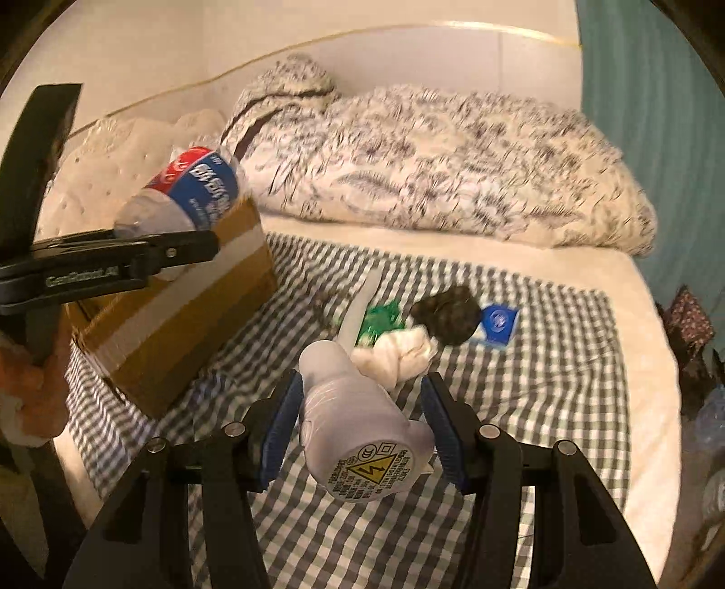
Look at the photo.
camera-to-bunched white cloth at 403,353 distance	0.27 m
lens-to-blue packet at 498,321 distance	0.29 m
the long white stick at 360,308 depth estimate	0.33 m
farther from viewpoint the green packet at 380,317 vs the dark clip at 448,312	the green packet
